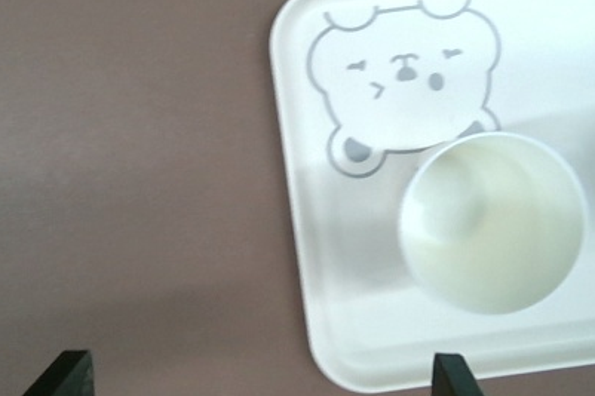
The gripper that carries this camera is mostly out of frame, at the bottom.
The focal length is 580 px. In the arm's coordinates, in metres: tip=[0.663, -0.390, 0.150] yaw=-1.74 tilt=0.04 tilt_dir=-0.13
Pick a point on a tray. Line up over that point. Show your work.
Tray: at (560, 27)
Where the gripper would land: (281, 264)
Gap right in the picture ~ 0.153 m
Gap up in the picture ~ 0.126 m
Picture right, in the arm's axes = (cos(yaw), sin(yaw)) = (cos(-1.74), sin(-1.74)) = (-0.168, -0.986)
Picture up, in the arm's axes = (-sin(yaw), cos(yaw)) = (0.986, -0.168)
Move = gap right * picture right + gap up * picture up = 0.153 * (-0.168, -0.986) + 0.126 * (0.986, -0.168) = (0.099, -0.172) m
New position = tip + move = (0.663, -0.390) + (0.099, -0.172) = (0.762, -0.562) m
Length of the move = sqrt(0.099**2 + (-0.172)**2) = 0.198 m
Already lined up (within 0.02 m)? 0.198 >= 0.02, so no
